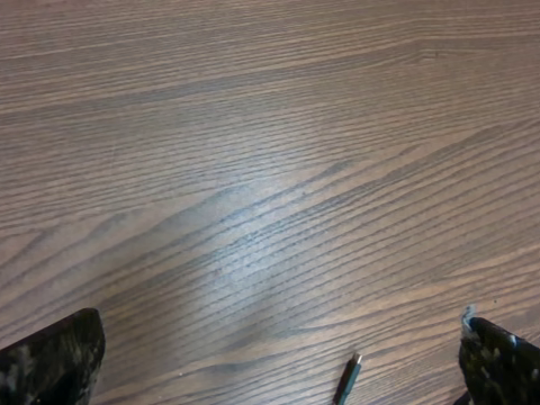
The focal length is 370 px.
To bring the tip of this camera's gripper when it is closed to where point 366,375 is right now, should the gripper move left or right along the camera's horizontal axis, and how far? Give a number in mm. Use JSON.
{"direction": "right", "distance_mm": 73}

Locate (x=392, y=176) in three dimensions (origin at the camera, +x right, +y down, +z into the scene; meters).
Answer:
(0.109, -0.024, 0.321)

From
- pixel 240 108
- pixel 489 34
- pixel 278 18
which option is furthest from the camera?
pixel 489 34

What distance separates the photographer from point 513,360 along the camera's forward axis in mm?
72

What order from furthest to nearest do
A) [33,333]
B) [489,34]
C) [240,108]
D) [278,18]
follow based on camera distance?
[489,34] > [278,18] > [240,108] > [33,333]

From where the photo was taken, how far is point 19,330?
0.828ft

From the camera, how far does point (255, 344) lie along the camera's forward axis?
276mm

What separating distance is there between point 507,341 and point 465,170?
29.9cm

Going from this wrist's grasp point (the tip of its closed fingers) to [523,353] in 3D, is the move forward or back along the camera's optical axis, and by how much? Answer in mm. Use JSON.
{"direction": "back", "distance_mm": 25}

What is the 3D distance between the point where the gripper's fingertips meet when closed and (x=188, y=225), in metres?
0.201

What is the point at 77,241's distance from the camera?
268 millimetres

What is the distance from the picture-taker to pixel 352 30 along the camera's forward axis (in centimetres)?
34.2

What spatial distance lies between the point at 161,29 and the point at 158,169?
0.396 ft

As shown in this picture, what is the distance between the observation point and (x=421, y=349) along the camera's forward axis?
0.297m

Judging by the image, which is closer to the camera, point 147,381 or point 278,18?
point 147,381

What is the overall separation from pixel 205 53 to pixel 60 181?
0.153 meters

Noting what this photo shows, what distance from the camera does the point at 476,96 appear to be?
1.160ft

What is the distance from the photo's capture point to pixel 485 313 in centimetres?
31.3

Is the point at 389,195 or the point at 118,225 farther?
the point at 389,195

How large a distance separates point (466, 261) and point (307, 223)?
151 mm

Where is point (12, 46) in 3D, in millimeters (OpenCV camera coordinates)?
(-195, -119, 286)

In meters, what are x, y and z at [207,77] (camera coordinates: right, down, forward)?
(-0.052, -0.105, 0.308)

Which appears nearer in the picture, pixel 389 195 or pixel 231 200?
pixel 231 200

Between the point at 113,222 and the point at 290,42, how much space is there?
0.215 m

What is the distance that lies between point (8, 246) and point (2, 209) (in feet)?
0.088

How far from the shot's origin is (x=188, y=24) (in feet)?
1.031

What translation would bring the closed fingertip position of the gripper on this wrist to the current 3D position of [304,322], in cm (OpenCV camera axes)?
(2.3, 6.0, 19.0)
